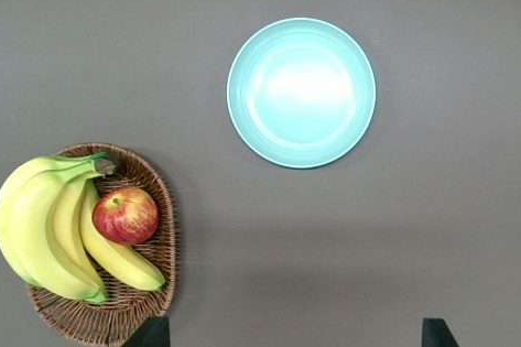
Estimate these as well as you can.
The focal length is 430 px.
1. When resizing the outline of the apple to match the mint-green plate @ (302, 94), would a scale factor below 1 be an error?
Yes.
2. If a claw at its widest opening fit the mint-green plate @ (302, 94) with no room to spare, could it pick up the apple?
Yes.
